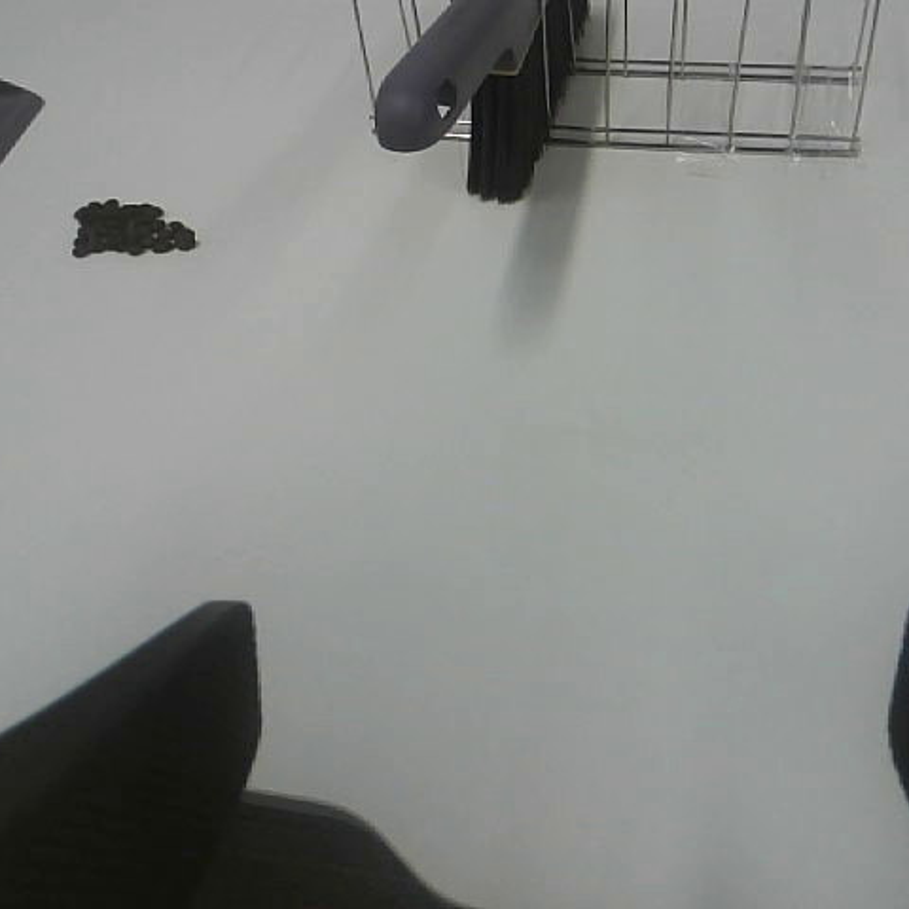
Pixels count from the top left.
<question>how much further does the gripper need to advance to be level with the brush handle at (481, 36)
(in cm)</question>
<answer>37.0 centimeters.</answer>
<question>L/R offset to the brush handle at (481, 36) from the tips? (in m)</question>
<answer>0.036 meters to the left.</answer>
